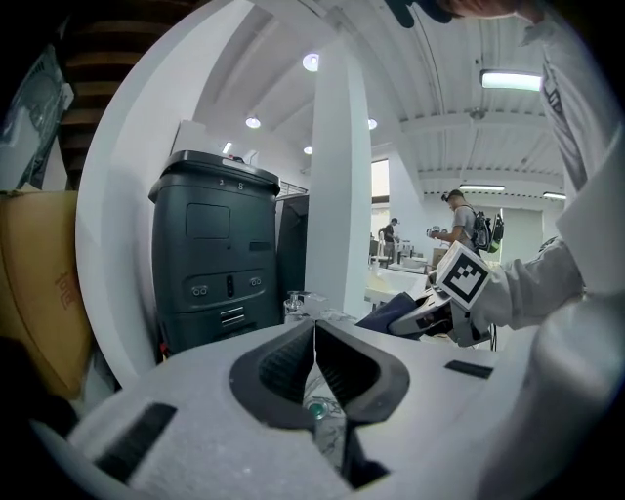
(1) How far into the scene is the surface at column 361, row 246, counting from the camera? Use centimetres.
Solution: In this image, the depth of the surface at column 361, row 246 is roughly 63 cm.
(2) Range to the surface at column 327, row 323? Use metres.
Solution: The range from the camera to the surface at column 327, row 323 is 0.10 m.
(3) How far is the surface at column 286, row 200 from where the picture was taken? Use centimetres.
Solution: Looking through the camera, the surface at column 286, row 200 is about 99 cm away.
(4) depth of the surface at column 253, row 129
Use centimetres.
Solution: The range from the camera to the surface at column 253, row 129 is 409 cm.
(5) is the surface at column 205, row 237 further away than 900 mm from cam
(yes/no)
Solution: no
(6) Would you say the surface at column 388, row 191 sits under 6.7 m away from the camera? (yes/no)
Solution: yes
